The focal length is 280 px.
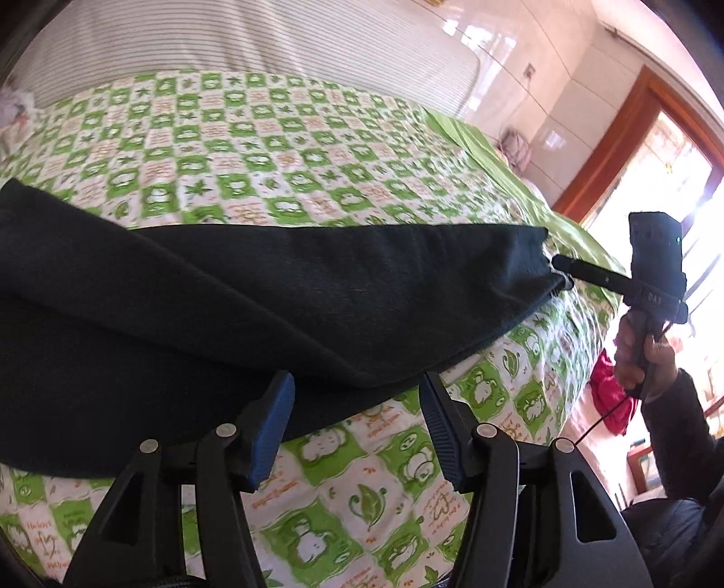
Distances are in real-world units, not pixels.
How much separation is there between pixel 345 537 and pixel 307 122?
498 mm

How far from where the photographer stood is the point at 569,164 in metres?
1.298

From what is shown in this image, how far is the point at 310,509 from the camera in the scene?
0.378 ft

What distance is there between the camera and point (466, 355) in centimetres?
20.4

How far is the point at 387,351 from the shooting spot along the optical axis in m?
0.175

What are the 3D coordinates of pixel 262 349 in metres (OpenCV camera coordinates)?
(-0.048, 0.023, 0.137)

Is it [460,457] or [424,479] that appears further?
[424,479]

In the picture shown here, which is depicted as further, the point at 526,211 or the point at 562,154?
the point at 562,154

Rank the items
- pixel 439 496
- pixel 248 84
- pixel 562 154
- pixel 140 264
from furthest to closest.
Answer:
pixel 562 154, pixel 248 84, pixel 439 496, pixel 140 264

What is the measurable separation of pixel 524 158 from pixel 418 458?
1972mm

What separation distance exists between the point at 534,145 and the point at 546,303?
6.188 feet

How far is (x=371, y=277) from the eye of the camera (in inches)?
7.91

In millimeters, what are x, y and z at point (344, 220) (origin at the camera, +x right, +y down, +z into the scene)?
(-12, -85, 274)

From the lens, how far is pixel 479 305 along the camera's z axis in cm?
22.3

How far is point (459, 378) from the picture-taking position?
0.197m

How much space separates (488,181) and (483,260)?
0.380 meters

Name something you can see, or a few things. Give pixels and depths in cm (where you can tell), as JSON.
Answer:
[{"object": "doorway", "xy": [652, 163]}, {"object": "red cloth", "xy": [607, 389]}, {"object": "green-and-white patterned bedspread", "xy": [281, 149], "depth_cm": 32.3}]

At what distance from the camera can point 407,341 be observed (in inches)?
7.24
